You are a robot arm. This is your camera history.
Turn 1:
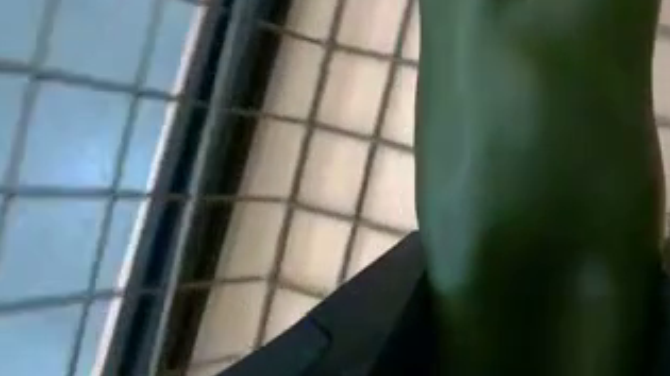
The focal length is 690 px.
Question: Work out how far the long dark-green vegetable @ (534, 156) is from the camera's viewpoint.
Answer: The scene depth at the long dark-green vegetable @ (534, 156) is 7.9 centimeters.

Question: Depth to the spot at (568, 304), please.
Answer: The camera's distance to the spot at (568, 304) comes out to 8.0 centimeters.

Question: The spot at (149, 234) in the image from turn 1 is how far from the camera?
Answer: In camera coordinates, the spot at (149, 234) in the image from turn 1 has a depth of 25.6 centimeters.

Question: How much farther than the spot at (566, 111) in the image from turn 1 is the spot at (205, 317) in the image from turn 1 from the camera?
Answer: The front-to-back separation from the spot at (566, 111) in the image from turn 1 back to the spot at (205, 317) in the image from turn 1 is 19.2 centimeters.

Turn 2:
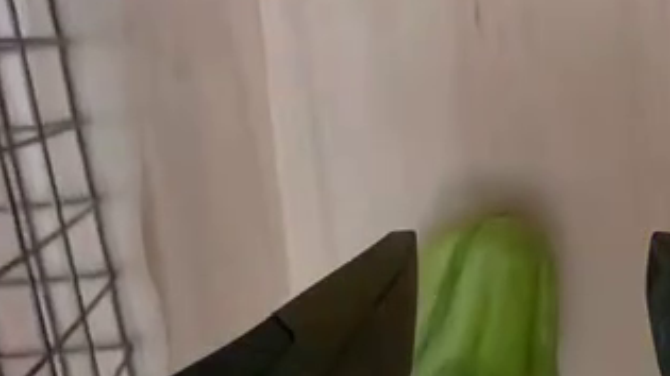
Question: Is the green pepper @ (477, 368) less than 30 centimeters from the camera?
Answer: yep

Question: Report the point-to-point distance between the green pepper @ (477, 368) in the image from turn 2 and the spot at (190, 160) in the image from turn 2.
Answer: The spot at (190, 160) in the image from turn 2 lies at a distance from the green pepper @ (477, 368) in the image from turn 2 of about 12.7 centimeters.

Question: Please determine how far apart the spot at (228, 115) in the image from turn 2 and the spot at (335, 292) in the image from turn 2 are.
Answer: Measured in 3D, the distance from the spot at (228, 115) in the image from turn 2 to the spot at (335, 292) in the image from turn 2 is 18.0 centimeters.

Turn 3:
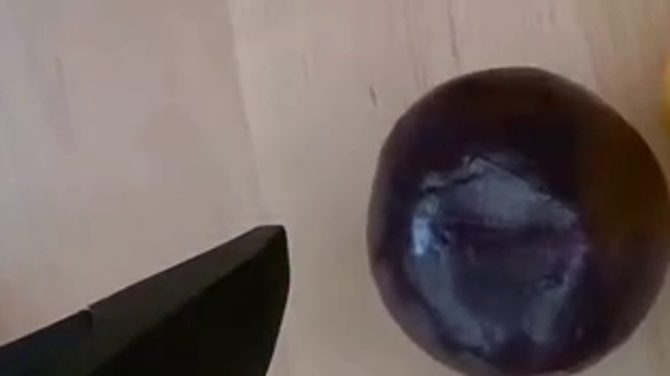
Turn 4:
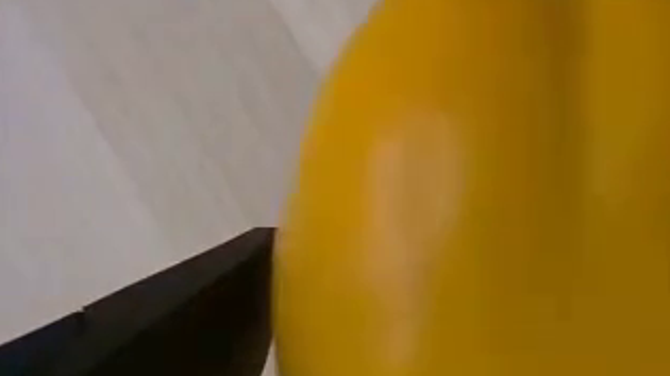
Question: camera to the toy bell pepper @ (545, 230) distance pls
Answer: Measured from the camera, the toy bell pepper @ (545, 230) is 7.7 centimeters away.

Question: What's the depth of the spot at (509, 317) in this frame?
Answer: The z-distance from the camera to the spot at (509, 317) is 7.8 centimeters.

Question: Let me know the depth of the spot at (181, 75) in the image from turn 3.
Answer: The scene depth at the spot at (181, 75) in the image from turn 3 is 19.5 centimeters.

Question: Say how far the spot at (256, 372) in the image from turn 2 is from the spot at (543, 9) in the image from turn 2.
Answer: Measured in 3D, the distance from the spot at (256, 372) in the image from turn 2 to the spot at (543, 9) in the image from turn 2 is 19.2 centimeters.

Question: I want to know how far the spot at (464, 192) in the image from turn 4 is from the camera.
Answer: In camera coordinates, the spot at (464, 192) in the image from turn 4 has a depth of 7.8 centimeters.

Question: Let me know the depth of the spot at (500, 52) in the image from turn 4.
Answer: In camera coordinates, the spot at (500, 52) in the image from turn 4 has a depth of 8.0 centimeters.

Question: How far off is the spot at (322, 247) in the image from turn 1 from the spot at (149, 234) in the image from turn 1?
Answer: distance from the spot at (149, 234) in the image from turn 1 to the spot at (322, 247) in the image from turn 1 is roughly 5.9 centimeters

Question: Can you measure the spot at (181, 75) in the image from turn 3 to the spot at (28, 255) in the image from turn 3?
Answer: The Euclidean distance from the spot at (181, 75) in the image from turn 3 to the spot at (28, 255) in the image from turn 3 measures 6.2 centimeters.

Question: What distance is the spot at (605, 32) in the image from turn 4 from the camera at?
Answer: Relative to the camera, the spot at (605, 32) in the image from turn 4 sits at a depth of 8.1 centimeters.

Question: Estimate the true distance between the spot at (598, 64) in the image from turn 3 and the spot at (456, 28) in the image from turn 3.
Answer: The distance separating the spot at (598, 64) in the image from turn 3 and the spot at (456, 28) in the image from turn 3 is roughly 4.0 centimeters.

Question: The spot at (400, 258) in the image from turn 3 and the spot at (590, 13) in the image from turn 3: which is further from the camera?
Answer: Seen from the camera, of the spot at (400, 258) in the image from turn 3 and the spot at (590, 13) in the image from turn 3 the further one is the spot at (590, 13) in the image from turn 3.

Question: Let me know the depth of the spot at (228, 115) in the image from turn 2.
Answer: The spot at (228, 115) in the image from turn 2 sits 25.6 centimeters from the camera.

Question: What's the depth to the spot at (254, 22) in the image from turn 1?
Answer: The depth of the spot at (254, 22) in the image from turn 1 is 24.0 centimeters.

